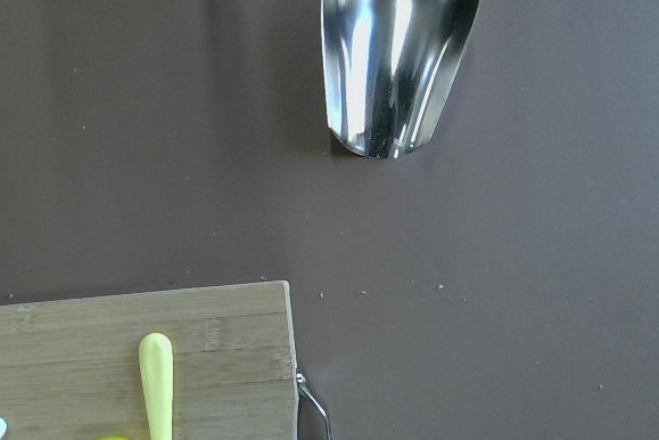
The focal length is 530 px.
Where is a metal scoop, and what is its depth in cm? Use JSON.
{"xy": [397, 19], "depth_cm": 33.5}
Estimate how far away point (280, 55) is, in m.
0.37
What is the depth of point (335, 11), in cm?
33.0
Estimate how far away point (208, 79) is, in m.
0.37
